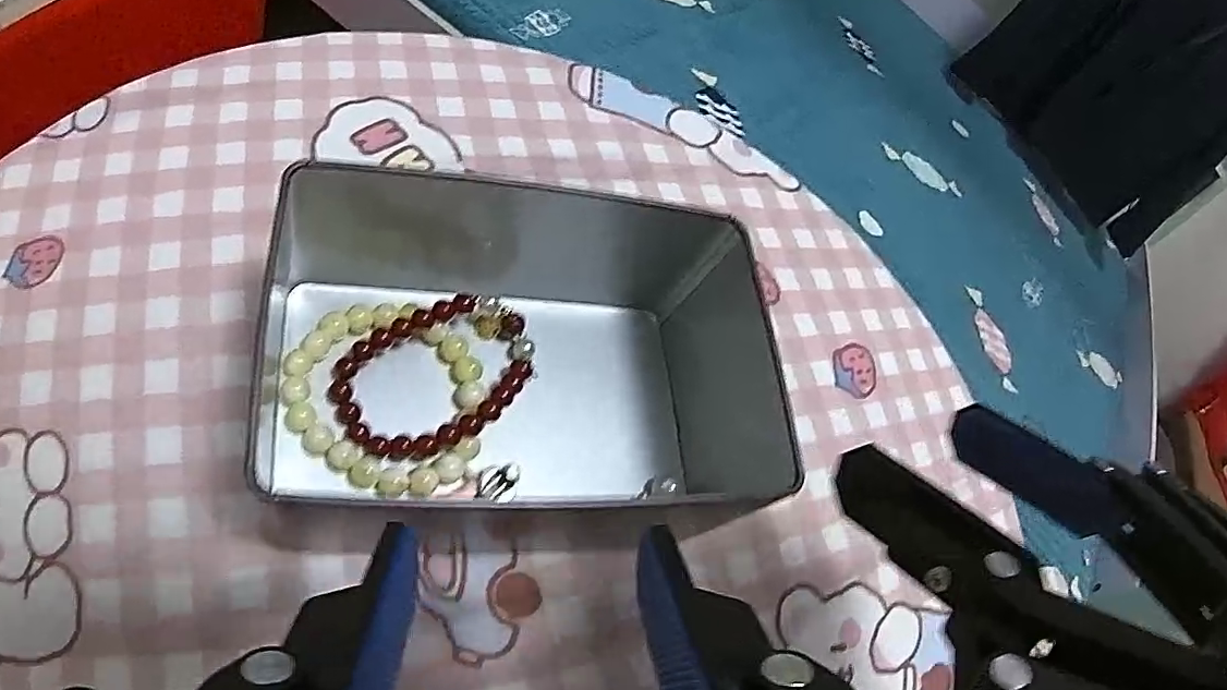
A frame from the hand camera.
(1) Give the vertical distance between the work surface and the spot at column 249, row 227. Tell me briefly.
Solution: It's 0.000 m up.
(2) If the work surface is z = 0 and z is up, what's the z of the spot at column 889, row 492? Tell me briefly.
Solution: It's 0.110 m up.
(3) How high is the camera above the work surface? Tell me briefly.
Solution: The camera is at 0.209 m.
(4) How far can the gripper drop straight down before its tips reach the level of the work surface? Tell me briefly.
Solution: I'd estimate 0.081 m.
